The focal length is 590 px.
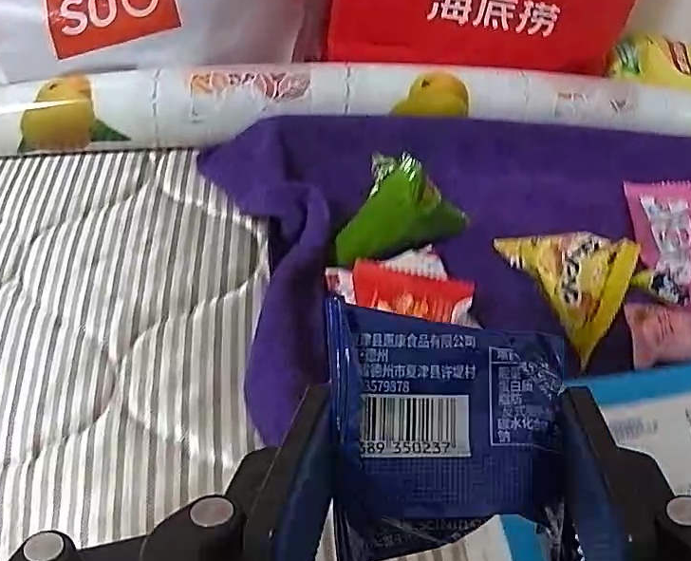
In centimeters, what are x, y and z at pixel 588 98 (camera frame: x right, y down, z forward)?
(16.9, -13.0, 37.4)

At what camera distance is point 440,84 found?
35.8cm

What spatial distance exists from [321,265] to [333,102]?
0.114 meters

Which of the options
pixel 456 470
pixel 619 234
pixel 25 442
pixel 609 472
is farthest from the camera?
pixel 619 234

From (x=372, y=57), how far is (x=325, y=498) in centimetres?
35.7

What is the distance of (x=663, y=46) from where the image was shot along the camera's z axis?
452mm

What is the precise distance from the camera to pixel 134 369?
28.2 centimetres

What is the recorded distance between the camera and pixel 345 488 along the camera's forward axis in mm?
108

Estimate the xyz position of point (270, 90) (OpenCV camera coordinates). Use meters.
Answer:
(-0.049, -0.116, 0.346)

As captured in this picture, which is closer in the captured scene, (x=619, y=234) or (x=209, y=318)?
(x=209, y=318)

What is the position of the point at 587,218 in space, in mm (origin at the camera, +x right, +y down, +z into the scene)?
(162, -41, 368)

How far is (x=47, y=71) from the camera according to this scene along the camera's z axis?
33.4 centimetres

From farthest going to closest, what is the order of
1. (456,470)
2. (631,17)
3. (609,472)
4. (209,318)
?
(631,17)
(209,318)
(456,470)
(609,472)

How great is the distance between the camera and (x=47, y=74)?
1.100ft

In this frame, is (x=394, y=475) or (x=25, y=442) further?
(x=25, y=442)

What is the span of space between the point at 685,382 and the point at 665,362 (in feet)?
0.188

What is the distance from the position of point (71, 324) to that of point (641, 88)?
419 mm

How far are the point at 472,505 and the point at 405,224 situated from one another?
0.703ft

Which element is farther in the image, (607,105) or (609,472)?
(607,105)

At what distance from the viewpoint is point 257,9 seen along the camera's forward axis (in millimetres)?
350

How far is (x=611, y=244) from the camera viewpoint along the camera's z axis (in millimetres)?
276

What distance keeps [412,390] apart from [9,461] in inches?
9.15

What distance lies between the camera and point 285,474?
0.091 meters
